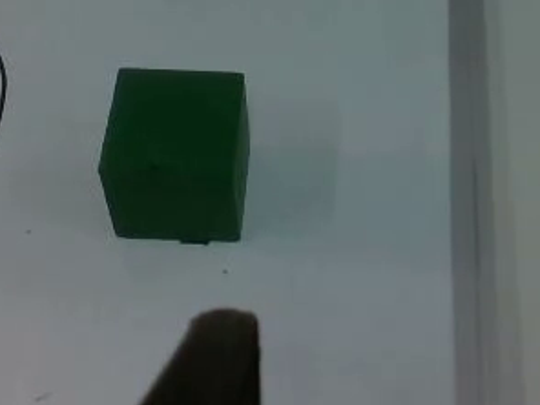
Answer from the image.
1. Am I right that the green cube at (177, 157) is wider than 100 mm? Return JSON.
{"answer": false}
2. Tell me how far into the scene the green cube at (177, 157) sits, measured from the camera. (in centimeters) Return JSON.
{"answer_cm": 40}
